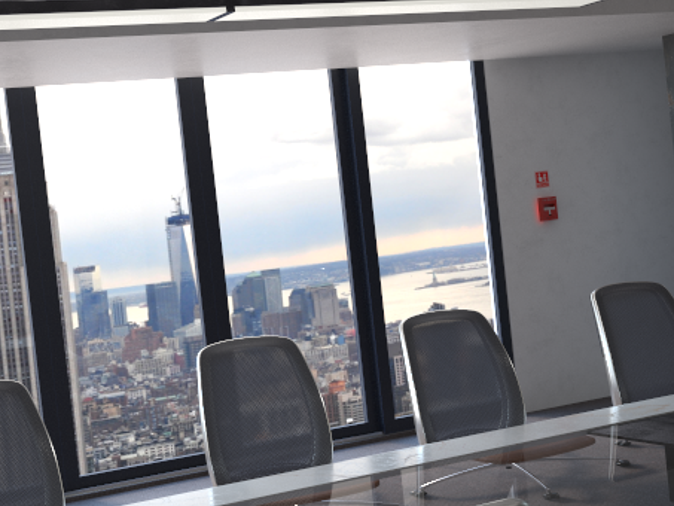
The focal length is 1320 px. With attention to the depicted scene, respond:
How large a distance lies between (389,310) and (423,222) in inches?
26.6

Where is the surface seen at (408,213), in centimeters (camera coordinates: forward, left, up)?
(930, -49, 27)

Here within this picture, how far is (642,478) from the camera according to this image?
388 centimetres

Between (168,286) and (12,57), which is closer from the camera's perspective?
(12,57)

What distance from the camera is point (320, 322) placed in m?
8.99

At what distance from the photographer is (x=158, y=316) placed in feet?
27.5

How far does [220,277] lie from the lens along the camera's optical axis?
28.2ft

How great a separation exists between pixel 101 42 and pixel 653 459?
3474 millimetres

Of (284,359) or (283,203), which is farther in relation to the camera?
(283,203)

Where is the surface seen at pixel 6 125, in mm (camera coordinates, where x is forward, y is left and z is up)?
(7921, 2016, 780)

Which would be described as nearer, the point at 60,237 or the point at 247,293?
the point at 60,237

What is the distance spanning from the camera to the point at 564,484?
3.89 meters

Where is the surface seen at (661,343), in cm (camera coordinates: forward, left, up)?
(564, -134, -37)

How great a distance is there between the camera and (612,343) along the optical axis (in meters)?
5.52

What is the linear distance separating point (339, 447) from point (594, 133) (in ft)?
10.3

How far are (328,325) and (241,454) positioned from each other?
4304mm

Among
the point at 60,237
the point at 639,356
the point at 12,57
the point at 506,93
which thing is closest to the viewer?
the point at 639,356

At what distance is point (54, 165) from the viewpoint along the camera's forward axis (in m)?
8.07

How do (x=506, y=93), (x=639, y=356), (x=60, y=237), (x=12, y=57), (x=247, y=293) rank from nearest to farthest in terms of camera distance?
(x=639, y=356), (x=12, y=57), (x=60, y=237), (x=247, y=293), (x=506, y=93)

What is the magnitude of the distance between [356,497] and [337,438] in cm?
509

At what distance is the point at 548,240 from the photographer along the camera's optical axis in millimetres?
9865

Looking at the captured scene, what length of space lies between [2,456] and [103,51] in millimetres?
2972

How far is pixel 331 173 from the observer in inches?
357
